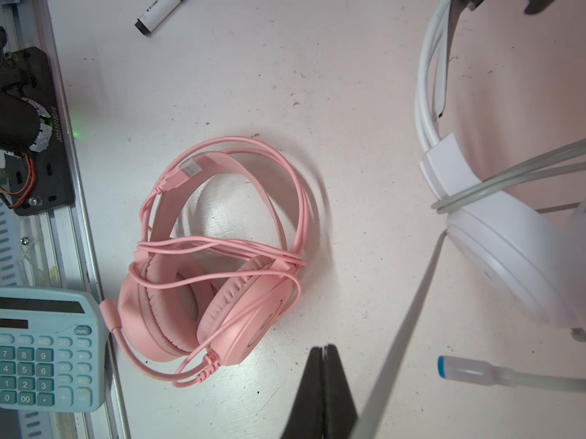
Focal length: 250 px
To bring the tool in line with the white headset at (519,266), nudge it right.
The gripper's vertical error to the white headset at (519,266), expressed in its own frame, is nine millimetres up.
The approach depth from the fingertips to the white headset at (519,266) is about forty-one millimetres.
